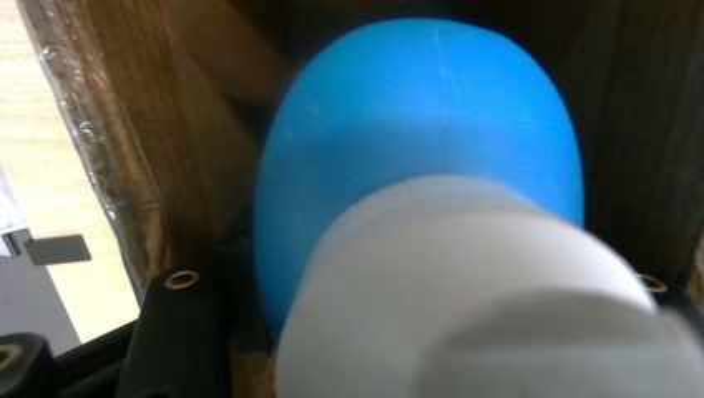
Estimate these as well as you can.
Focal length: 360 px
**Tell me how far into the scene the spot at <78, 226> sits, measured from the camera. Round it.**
10 inches or so.

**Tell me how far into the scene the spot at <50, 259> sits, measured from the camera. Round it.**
11 inches or so.

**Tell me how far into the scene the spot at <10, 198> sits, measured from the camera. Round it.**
10 inches or so.

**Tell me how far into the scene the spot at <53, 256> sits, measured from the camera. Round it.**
11 inches or so.

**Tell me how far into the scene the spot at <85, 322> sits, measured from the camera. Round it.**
12 inches or so.

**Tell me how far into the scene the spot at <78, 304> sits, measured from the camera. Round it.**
11 inches or so.

